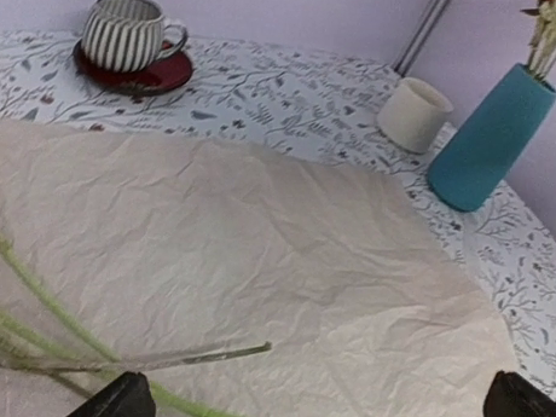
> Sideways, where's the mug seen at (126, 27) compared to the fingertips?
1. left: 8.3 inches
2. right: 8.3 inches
1
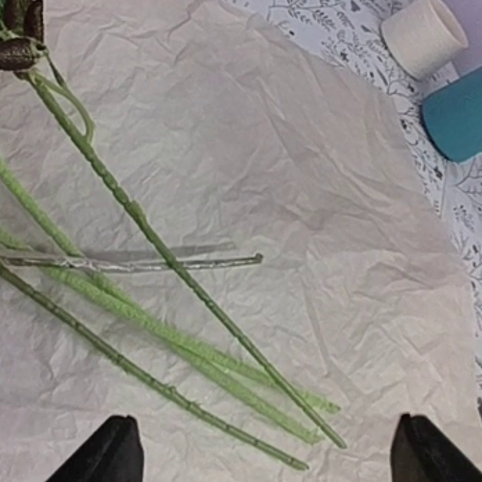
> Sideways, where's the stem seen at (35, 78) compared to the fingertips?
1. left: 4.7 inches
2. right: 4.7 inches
1
